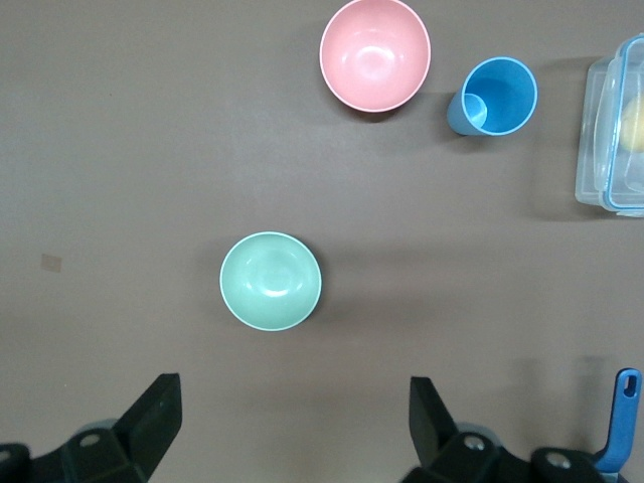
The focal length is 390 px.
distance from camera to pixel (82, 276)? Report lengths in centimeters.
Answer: 57 centimeters
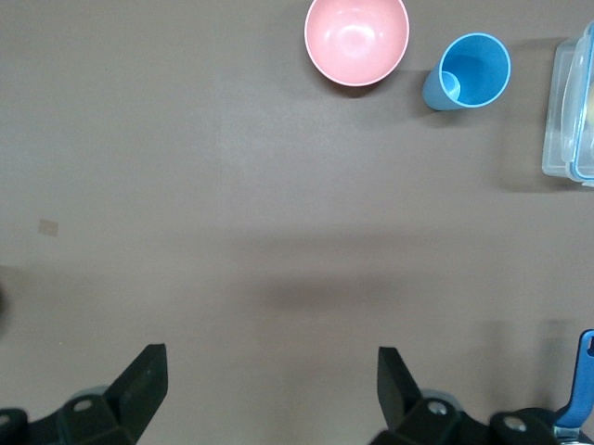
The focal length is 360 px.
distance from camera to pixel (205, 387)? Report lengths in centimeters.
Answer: 59 centimeters
